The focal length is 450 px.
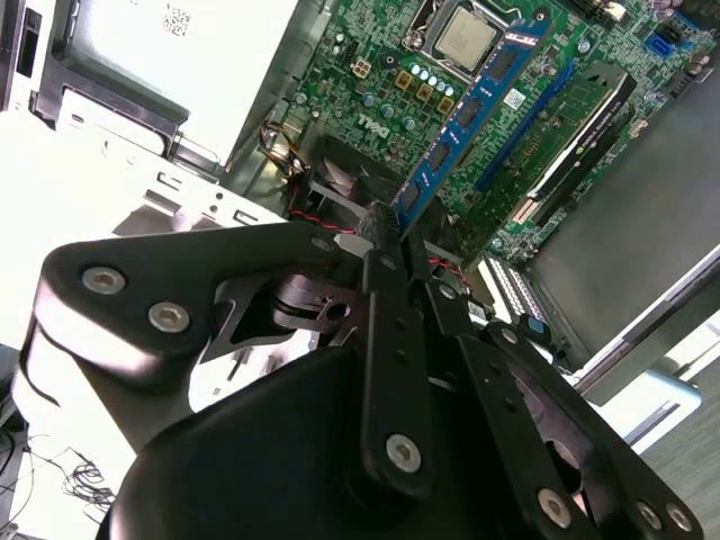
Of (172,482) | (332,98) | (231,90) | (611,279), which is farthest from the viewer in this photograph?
(332,98)

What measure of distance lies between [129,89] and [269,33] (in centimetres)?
6.6

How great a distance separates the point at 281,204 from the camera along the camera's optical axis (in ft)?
0.824

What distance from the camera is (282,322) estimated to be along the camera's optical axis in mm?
111

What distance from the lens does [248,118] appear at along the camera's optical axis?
0.210 m

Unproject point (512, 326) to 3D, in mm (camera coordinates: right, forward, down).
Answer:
(44, 127, 17)

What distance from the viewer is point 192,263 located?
8.7cm

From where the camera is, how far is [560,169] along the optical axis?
11.25 inches

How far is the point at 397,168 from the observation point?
0.356 metres

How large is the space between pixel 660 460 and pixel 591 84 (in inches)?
89.46

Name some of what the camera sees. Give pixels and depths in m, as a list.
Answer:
- green motherboard [383,69]: 0.319 m
- ram [467,117]: 0.153 m

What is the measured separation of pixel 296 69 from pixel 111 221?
218mm

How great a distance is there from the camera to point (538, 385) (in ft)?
0.350

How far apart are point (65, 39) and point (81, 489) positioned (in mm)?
2175

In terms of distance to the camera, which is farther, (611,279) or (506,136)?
(506,136)

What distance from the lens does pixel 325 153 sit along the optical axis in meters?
0.277

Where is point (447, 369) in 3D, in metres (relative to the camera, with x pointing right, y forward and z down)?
(0.020, 0.101, 0.023)

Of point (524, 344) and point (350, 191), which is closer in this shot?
point (524, 344)
